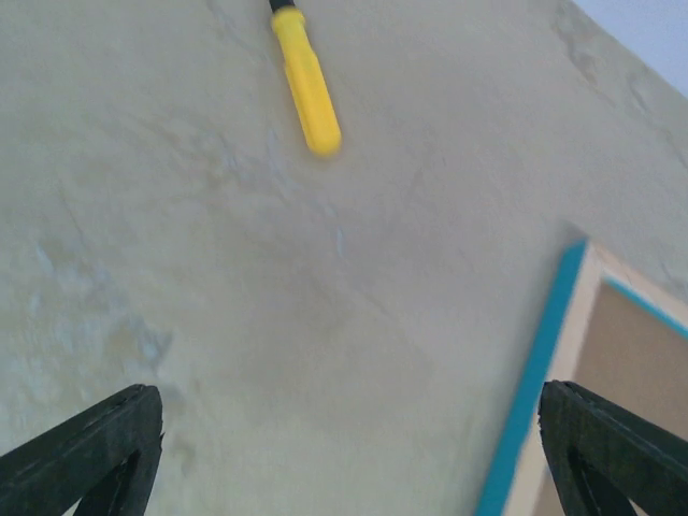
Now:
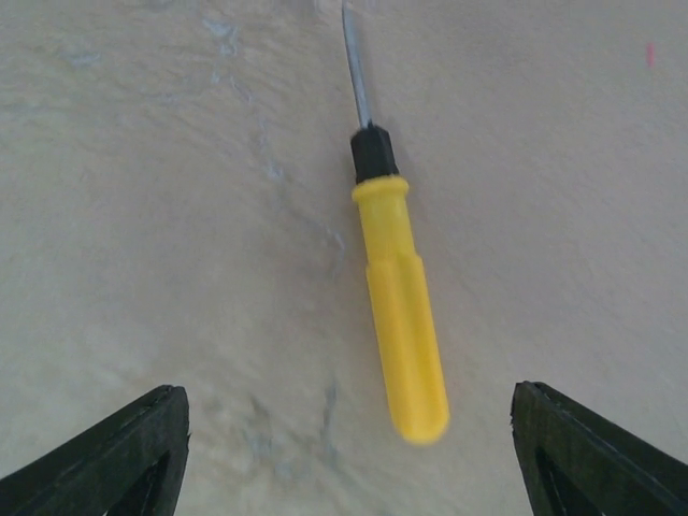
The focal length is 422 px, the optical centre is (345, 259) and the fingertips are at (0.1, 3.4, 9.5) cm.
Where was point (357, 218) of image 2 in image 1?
[276, 40]
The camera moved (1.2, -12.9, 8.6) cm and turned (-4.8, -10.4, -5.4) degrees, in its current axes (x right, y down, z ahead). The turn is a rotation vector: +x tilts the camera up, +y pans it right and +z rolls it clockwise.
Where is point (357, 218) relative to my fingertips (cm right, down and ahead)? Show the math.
Match in image 1: (276, 40)
Lens distortion: small
Without the rotation = (276, 40) rotated by (4.8, 10.4, 5.4) degrees = (375, -7)
Parallax in y = -7 - 218 = -225 px
Pixels from centre = -7 - 259 = -266 px
Depth = (focal length * move down - pixels from centre * move ahead) / parallax = (422 * (-12.9) - (-266) * 8.6) / (-225) = (-5443.8 - (-2287.6)) / (-225) = -3156.2 / (-225) = 14.0 cm
Right of the camera = (x - centre x) * depth / focal length = (357 - 345) * 14.0 / 422 = 0.4 cm
Down from the camera = (y - centre y) * depth / focal length = (218 - 259) * 14.0 / 422 = -1.4 cm
Offset = (right, down, depth) - fingertips = (0.4, -1.4, 14.0) - (0.1, 3.4, 9.5) = (0.3, -4.8, 4.5) cm
Between the fingers? no
